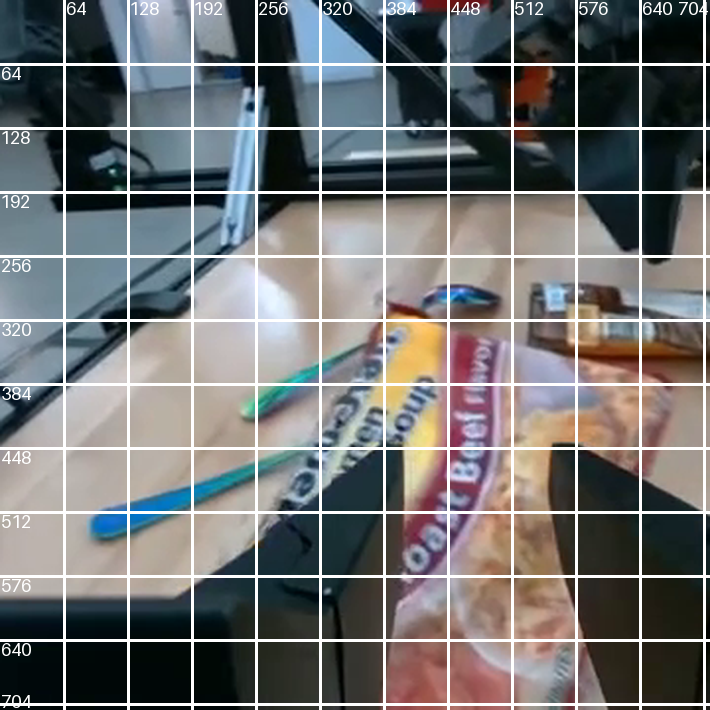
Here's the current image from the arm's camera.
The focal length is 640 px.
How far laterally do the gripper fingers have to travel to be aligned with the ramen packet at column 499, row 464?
Right by 0.6 inches
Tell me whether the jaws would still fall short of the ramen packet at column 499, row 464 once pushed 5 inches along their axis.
No
